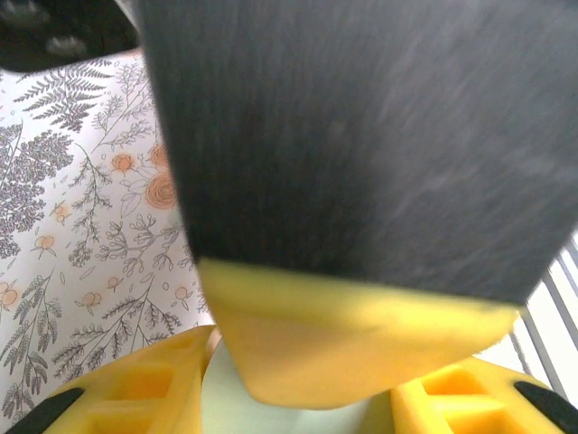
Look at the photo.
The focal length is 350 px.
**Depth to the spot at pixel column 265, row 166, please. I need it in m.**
0.032 meters from the camera.

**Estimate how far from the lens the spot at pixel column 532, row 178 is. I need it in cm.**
Estimated at 3.5 centimeters.

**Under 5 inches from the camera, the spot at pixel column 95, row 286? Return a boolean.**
false

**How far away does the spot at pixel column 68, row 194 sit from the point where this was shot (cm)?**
Close to 30.8 centimeters.

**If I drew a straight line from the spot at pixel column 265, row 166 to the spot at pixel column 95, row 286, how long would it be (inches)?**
I'd say 11.3 inches.

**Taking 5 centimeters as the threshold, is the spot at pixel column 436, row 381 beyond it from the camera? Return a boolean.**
true

